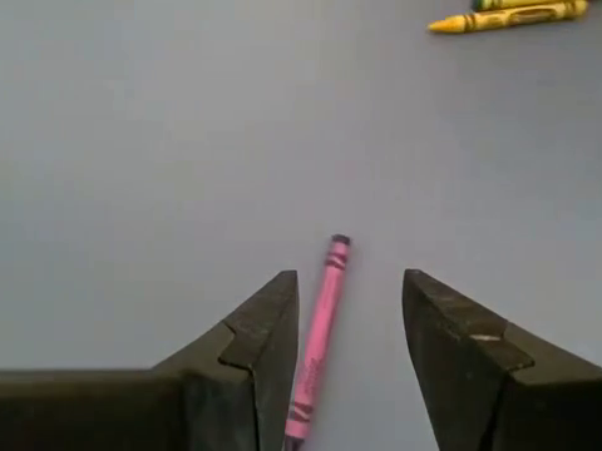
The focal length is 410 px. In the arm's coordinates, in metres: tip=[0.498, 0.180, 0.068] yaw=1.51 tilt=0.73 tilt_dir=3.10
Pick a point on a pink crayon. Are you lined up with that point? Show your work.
Pink crayon: pixel (321, 328)
Where the gripper would land if it went straight down: (341, 325)
Error right in the picture ≈ -0.009 m
Error up in the picture ≈ -0.003 m
Picture right, in the arm's axes = (cos(yaw), sin(yaw)) = (cos(1.51), sin(1.51)) = (0.061, 0.998)
Picture up, in the arm's axes = (-sin(yaw), cos(yaw)) = (-0.998, 0.061)
Move = error right × picture right + error up × picture up = -0.009 × (0.061, 0.998) + (-0.003) × (-0.998, 0.061) = (0.002, -0.009) m
New position = tip + move = (0.498, 0.180) + (0.002, -0.009) = (0.500, 0.171) m
Length of the move = √(0.002² + (-0.009)²) = 0.009 m
Lined up (within 0.02 m)? 0.009 < 0.02, so yes
